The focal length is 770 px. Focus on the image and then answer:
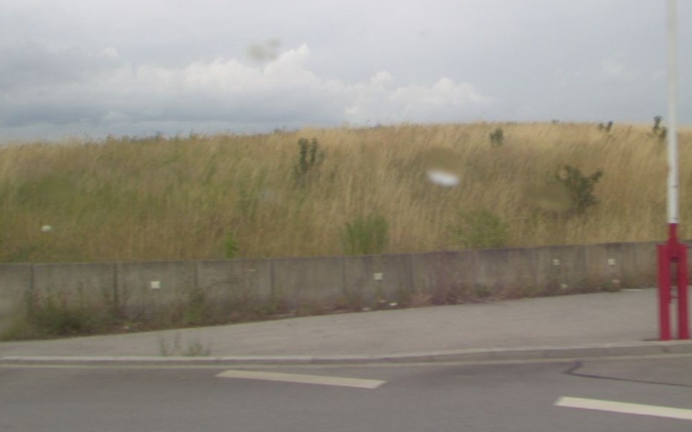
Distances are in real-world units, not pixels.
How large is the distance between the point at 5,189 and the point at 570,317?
11628 millimetres

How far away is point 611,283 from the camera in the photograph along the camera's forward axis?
38.3 feet

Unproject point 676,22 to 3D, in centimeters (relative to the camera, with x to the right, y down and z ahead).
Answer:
(314, -177, 691)

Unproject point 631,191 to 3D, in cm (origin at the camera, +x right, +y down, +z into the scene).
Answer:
(683, -57, 1758)

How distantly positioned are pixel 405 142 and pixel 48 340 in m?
18.2

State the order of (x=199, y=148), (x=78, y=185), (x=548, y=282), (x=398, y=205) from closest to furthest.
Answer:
(x=548, y=282), (x=398, y=205), (x=78, y=185), (x=199, y=148)

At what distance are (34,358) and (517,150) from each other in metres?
15.2

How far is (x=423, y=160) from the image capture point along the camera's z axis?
21.3m

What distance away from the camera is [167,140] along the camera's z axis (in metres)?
23.6

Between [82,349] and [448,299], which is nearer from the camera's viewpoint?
[82,349]

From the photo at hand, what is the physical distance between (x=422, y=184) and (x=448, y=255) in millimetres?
6682

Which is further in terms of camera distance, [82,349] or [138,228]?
[138,228]

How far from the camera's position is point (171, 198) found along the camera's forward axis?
1533 centimetres

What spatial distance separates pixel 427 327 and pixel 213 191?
26.3 feet

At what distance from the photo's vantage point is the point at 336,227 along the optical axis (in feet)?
47.7

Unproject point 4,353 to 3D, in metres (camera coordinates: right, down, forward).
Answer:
(-3.27, 1.29, 7.97)

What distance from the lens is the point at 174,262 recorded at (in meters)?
10.7

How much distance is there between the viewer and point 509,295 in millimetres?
11157

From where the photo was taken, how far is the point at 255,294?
1081 centimetres

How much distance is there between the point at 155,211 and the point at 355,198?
154 inches

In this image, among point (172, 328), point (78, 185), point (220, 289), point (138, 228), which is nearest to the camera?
point (172, 328)

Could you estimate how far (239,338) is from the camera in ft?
27.7

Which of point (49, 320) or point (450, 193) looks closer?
point (49, 320)
